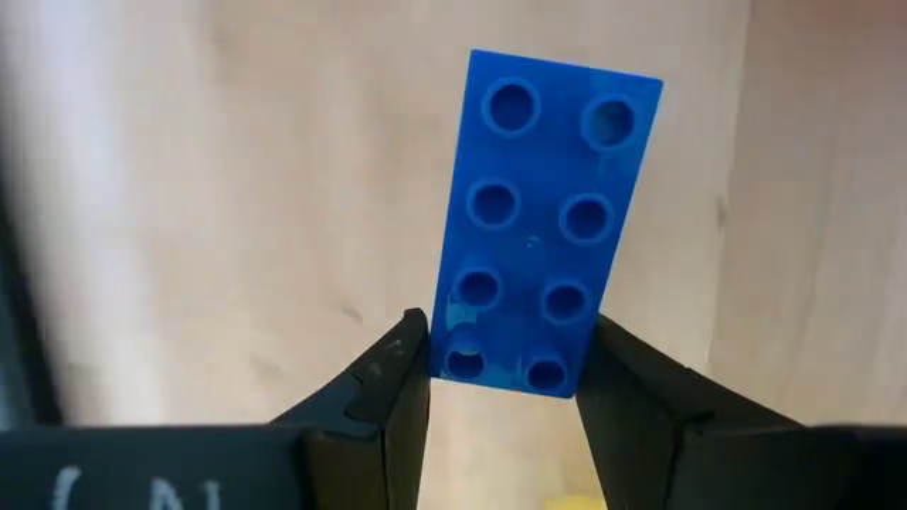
Question: What's the actual width across the blue block near (556, 122)? Measure in cm. Round it.
Answer: Approx. 3 cm

Question: Tell me how far into the scene the blue block near (556, 122) sits, measured from the camera. Measure in cm. Round it.
Answer: Approx. 8 cm

Question: Need to know how long the blue block near (556, 122) is before moving on. Measure in cm. Round it.
Answer: Approx. 6 cm

